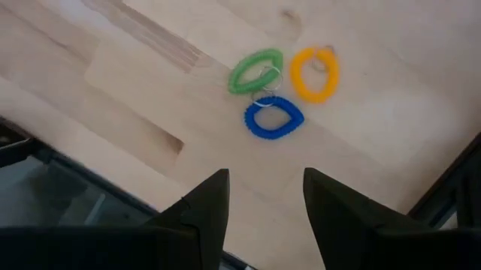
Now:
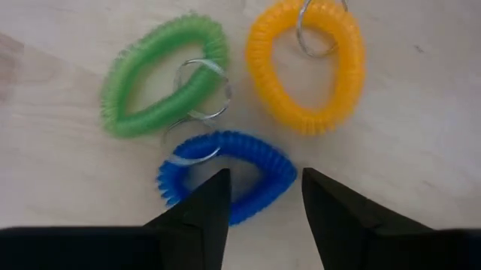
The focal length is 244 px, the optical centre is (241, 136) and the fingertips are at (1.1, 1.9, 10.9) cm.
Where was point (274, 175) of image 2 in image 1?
[295, 118]
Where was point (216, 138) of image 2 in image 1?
[273, 99]
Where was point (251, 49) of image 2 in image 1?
[292, 65]
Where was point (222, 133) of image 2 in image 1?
[276, 97]
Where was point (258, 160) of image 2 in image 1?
[289, 111]
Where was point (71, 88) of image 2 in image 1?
[216, 71]
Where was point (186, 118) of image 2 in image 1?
[262, 89]
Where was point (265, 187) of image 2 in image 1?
[290, 123]
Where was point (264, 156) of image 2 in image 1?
[291, 109]
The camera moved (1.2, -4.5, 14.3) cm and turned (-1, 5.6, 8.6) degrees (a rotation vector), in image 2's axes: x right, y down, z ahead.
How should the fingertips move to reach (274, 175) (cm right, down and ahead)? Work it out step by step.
In image 1: (295, 118)
Lens distortion: small
Without the rotation = (295, 118) rotated by (1, -5.6, -8.6) degrees = (267, 108)
Parallax in y = 108 − 175 = -67 px
Pixels from centre = 108 − 136 = -28 px
Depth = (focal length × move down − pixels from centre × move ahead) / parallax = (244 × (-4.5) − (-28) × 14.3) / (-67) = (-1098 − (-400.4)) / (-67) = -697.6 / (-67) = 10.4 cm
Right of the camera = (x − centre x) × depth / focal length = (274 − 241) × 10.4 / 244 = 1.4 cm
Down from the camera = (y − centre y) × depth / focal length = (175 − 136) × 10.4 / 244 = 1.7 cm
From the fingertips = (right, down, depth) − fingertips = (1.4, 1.7, 10.4) − (1.1, 1.9, 10.9) = (0.3, -0.2, -0.5) cm
Between the fingers? yes
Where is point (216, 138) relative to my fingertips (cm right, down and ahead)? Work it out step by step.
In image 1: (273, 99)
Lens distortion: small
Without the rotation = (273, 99) rotated by (1, -5.6, -8.6) degrees = (243, 92)
Parallax in y = 92 − 138 = -46 px
Pixels from centre = 92 − 136 = -44 px
Depth = (focal length × move down − pixels from centre × move ahead) / parallax = (244 × (-4.5) − (-44) × 14.3) / (-46) = (-1098 − (-629.2)) / (-46) = -468.8 / (-46) = 10.2 cm
Right of the camera = (x − centre x) × depth / focal length = (216 − 241) × 10.2 / 244 = -1.0 cm
Down from the camera = (y − centre y) × depth / focal length = (138 − 136) × 10.2 / 244 = 0.1 cm
From the fingertips = (right, down, depth) − fingertips = (-1.0, 0.1, 10.2) − (1.1, 1.9, 10.9) = (-2.1, -1.8, -0.7) cm
Between the fingers? no
